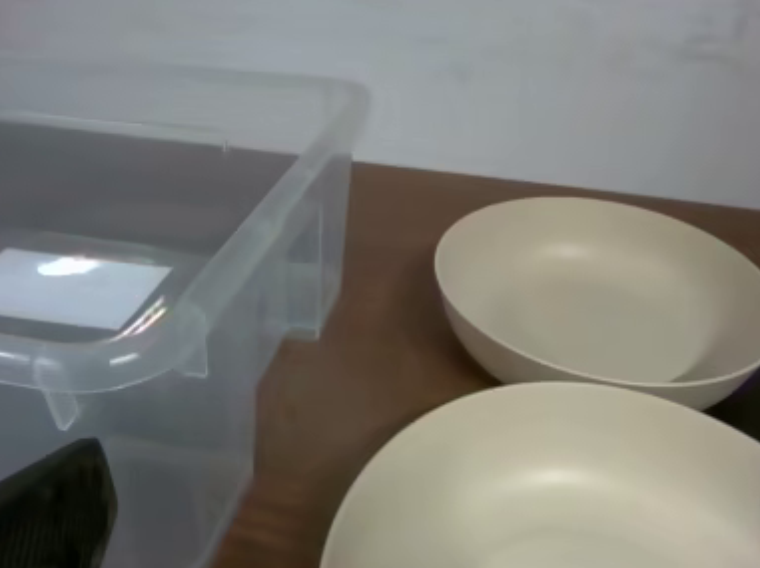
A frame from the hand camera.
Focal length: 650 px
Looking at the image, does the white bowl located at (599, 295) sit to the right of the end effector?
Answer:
Yep.
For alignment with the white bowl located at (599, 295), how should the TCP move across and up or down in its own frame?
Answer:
Right by 11.9 centimeters, down by 15.2 centimeters.
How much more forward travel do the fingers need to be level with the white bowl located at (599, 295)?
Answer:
31.9 centimeters.
